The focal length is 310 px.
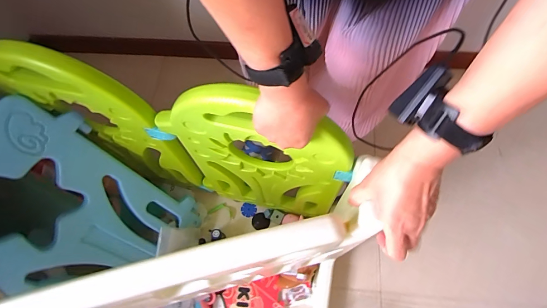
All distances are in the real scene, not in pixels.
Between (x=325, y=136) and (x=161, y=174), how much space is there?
0.629 m

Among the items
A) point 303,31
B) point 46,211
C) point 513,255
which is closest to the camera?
point 303,31

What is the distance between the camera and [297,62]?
337 millimetres

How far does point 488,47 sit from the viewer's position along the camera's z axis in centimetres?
26.3

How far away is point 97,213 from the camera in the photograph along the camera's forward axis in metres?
0.709

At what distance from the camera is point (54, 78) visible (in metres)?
0.490

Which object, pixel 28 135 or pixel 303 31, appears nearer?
pixel 303 31

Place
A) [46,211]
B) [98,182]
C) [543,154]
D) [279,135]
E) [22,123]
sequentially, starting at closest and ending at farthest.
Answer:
[279,135] < [22,123] < [98,182] < [46,211] < [543,154]

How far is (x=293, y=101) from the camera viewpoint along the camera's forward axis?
14.63 inches

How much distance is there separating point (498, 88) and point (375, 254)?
0.744 meters

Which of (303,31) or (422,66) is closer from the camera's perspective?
(303,31)

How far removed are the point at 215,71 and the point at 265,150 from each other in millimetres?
466

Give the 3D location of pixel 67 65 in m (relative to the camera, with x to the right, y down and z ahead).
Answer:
(-0.297, -0.127, 0.451)

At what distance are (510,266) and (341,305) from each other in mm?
519

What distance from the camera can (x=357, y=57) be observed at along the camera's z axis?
0.576 meters

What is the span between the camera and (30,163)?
0.613 metres

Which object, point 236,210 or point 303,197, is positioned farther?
point 236,210

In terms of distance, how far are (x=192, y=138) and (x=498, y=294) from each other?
3.011ft

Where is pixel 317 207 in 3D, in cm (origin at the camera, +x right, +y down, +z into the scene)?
(12.0, 14.4, 84.5)

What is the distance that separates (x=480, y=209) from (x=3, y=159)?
1.224 metres

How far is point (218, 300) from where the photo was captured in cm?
84.8

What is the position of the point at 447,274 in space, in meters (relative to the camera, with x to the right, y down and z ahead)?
(0.493, 0.340, 0.886)

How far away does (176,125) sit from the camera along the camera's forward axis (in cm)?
55.0
